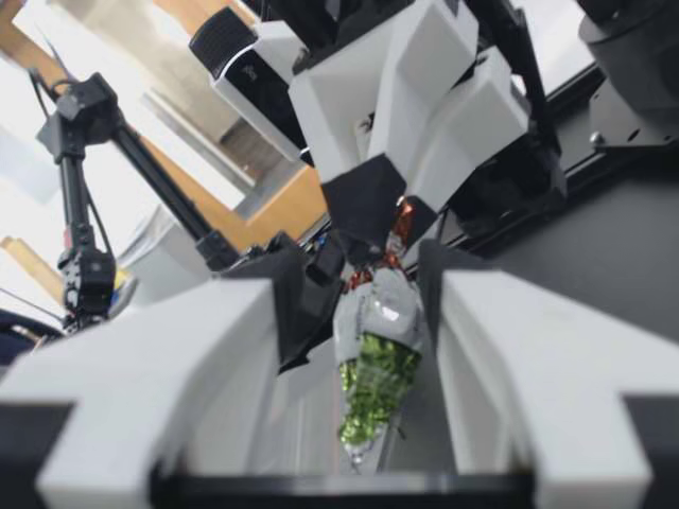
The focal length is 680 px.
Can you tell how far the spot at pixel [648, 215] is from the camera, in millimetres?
477
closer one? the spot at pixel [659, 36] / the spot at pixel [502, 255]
spot at pixel [659, 36]
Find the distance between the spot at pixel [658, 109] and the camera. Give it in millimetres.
548
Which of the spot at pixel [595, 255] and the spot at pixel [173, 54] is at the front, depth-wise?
spot at pixel [595, 255]
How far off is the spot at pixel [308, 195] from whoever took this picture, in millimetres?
4423
